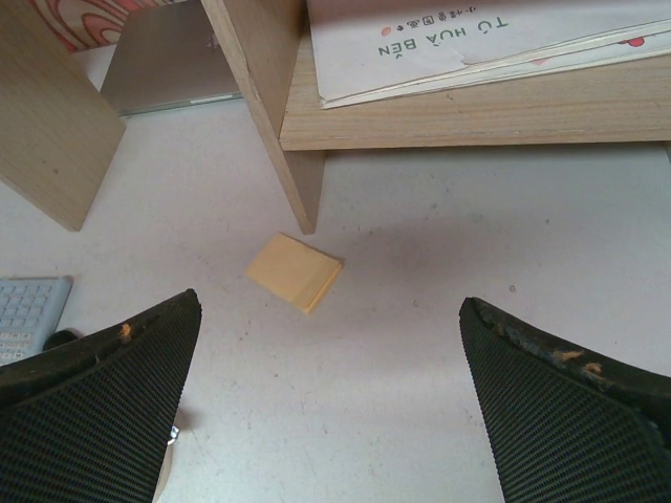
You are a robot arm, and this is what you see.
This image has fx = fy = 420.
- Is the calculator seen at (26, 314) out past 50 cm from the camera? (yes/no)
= No
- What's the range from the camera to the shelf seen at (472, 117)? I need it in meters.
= 0.261
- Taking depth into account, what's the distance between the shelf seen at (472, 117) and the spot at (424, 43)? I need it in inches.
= 2.4
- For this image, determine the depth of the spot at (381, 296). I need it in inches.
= 13.6
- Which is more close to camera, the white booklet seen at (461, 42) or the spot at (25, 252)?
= white booklet seen at (461, 42)
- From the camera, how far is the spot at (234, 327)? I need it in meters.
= 0.352
